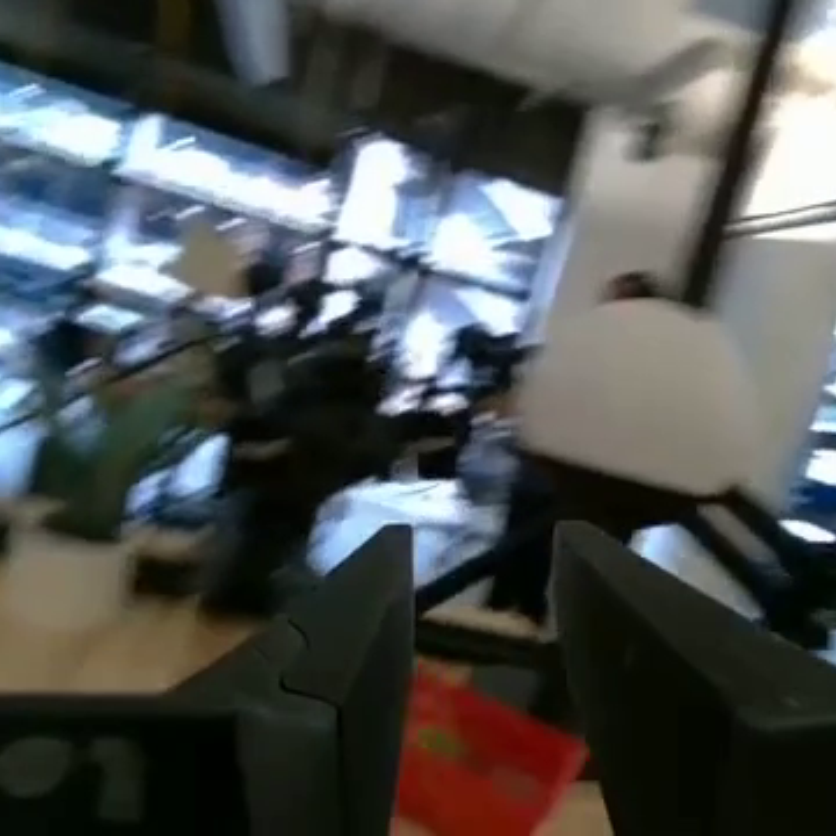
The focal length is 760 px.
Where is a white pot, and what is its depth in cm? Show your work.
Location: (70, 577)
Endpoints: (4, 562), (132, 589)
Size in pixels = sqrt((132 - 4)^2 + (589 - 562)^2) = 131 px
True size ≈ 10.6 cm
Depth = focal length * true size / size in pixels = 760 * 10.6 / 131 = 61.5 cm
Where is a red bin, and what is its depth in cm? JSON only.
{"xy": [460, 790], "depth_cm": 50.2}
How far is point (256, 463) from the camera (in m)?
0.59
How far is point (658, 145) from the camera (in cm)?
392.8
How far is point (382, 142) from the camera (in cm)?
391.1
